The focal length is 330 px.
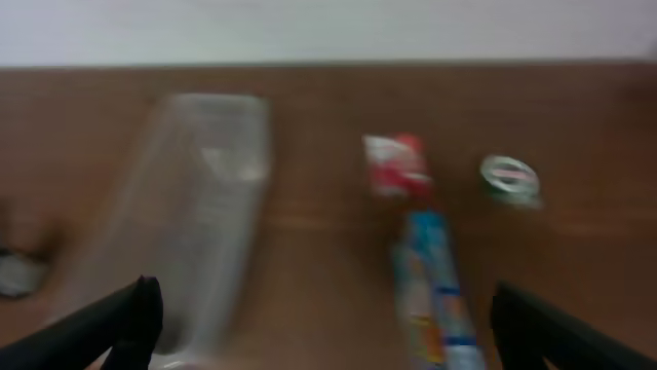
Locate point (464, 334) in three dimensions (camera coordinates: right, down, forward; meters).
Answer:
(0.111, 0.120, 0.263)

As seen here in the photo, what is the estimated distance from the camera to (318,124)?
526 mm

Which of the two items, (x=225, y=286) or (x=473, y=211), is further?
(x=473, y=211)

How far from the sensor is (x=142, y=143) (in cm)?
52.1

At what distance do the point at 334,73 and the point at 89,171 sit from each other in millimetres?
420

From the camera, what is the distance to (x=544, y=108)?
1.711ft

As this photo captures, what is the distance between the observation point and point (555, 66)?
0.57 meters

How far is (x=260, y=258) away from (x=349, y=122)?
9.80 inches

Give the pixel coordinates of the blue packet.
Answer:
(426, 278)

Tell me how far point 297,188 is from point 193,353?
229mm

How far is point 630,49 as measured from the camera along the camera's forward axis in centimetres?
56.6

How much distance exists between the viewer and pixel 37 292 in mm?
400

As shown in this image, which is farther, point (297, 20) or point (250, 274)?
point (297, 20)

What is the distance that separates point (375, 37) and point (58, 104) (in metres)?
0.57

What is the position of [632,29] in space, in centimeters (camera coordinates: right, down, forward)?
(49.7, -24.9, 53.5)

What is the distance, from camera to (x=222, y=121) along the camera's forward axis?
1.488 ft

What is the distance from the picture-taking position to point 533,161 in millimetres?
469

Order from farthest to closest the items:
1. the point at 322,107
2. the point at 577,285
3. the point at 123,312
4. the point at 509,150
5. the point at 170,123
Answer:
the point at 322,107 > the point at 509,150 > the point at 170,123 > the point at 577,285 > the point at 123,312
